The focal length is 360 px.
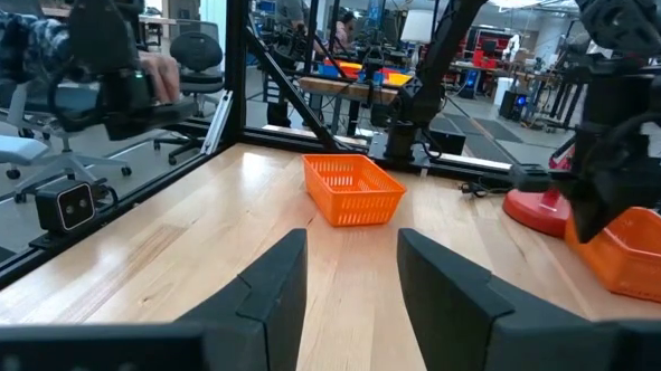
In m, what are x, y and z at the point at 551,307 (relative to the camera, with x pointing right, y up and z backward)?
(0.038, -0.021, -0.062)

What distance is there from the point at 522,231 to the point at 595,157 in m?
0.18

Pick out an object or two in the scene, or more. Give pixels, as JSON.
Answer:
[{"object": "lone orange basket", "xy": [351, 189]}]

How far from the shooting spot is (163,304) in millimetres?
316

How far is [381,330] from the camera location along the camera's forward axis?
0.32 meters

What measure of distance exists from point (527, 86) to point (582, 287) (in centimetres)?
433.4

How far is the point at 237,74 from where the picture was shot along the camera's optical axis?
750mm

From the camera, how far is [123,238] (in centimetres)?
40.3

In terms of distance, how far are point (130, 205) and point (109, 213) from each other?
0.04 meters

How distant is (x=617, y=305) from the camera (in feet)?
1.32

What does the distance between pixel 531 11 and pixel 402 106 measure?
4.21 metres

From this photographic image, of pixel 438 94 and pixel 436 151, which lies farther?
pixel 436 151

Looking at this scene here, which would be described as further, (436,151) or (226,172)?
(436,151)

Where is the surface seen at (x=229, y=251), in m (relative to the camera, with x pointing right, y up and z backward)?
(-0.114, -0.075, -0.406)

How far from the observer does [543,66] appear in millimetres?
3998

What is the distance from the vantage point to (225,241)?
425mm

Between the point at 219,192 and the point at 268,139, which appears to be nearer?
the point at 219,192

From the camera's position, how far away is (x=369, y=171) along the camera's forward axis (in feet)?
1.97
